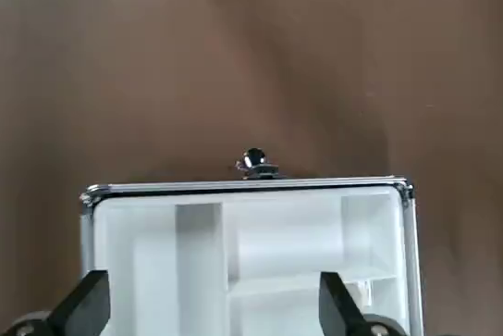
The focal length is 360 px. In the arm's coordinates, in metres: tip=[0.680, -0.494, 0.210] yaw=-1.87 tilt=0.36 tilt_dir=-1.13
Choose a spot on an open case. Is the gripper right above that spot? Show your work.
Open case: pixel (308, 181)
Spot straight below the gripper: (184, 243)
Gap right in the picture ≈ 0.087 m
Gap up in the picture ≈ 0.048 m
Picture right, in the arm's axes = (cos(yaw), sin(yaw)) = (cos(-1.87), sin(-1.87)) = (-0.295, -0.956)
Picture up, in the arm's axes = (-sin(yaw), cos(yaw)) = (0.956, -0.295)
Move = gap right · picture right + gap up · picture up = 0.087 · (-0.295, -0.956) + 0.048 · (0.956, -0.295) = (0.020, -0.097) m
Target = tip + move = (0.680, -0.494) + (0.020, -0.097) = (0.700, -0.591) m
Distance to move = √(0.020² + (-0.097)²) = 0.099 m
Lined up (within 0.02 m)? 0.099 ≥ 0.02, so no
